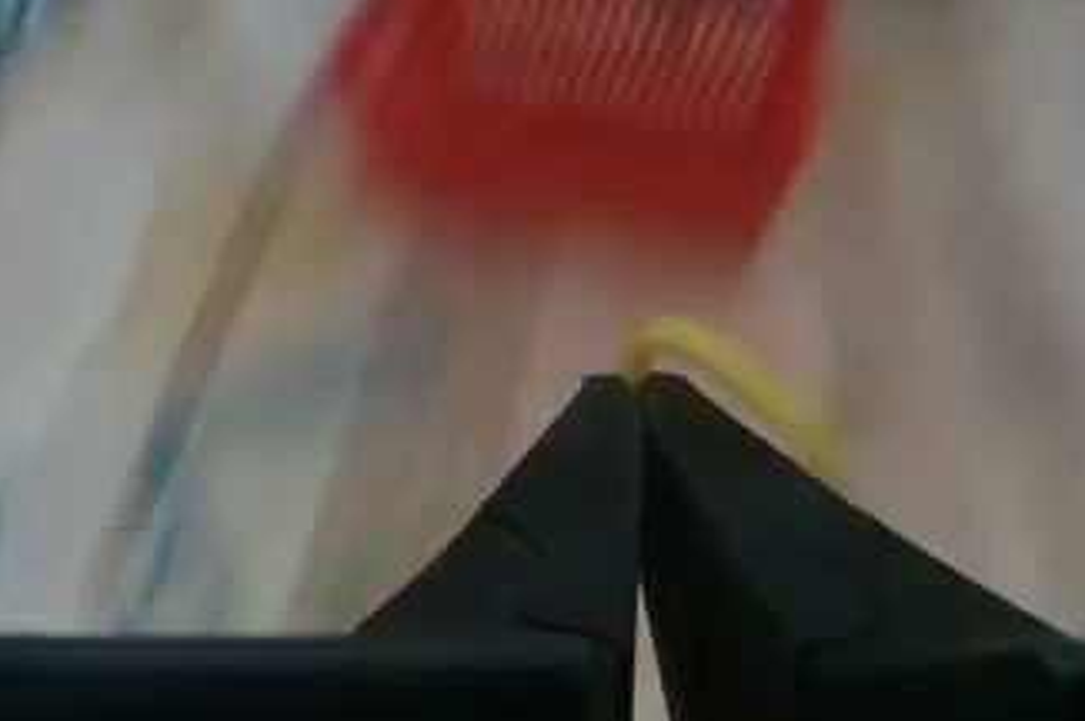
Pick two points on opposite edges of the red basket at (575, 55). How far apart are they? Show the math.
Real span ≈ 16.6 cm
Edges: (350, 25), (818, 95)
Apparent span = √((818 - 350)² + (95 - 25)²) = 473 px
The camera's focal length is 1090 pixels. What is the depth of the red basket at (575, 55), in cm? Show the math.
Distance from the camera = focal length · real span / apparent span = 1090 · 16.6 / 473 = 38.3 cm
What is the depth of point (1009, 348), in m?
0.33
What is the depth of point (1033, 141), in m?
0.40
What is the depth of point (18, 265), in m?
0.36
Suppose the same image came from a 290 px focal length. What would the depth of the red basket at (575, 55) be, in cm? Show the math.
Distance from the camera = focal length · real span / apparent span = 290 · 16.6 / 473 = 10.2 cm
